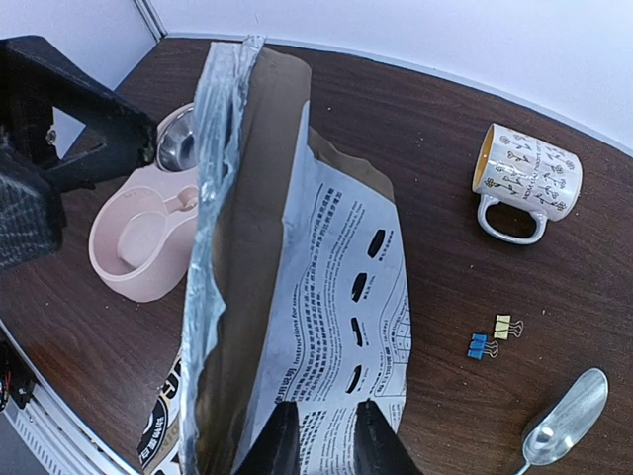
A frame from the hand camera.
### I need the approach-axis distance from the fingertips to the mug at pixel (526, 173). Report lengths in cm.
25.0 centimetres

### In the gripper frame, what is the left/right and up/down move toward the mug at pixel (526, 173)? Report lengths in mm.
right: 219 millimetres, up: 23 millimetres

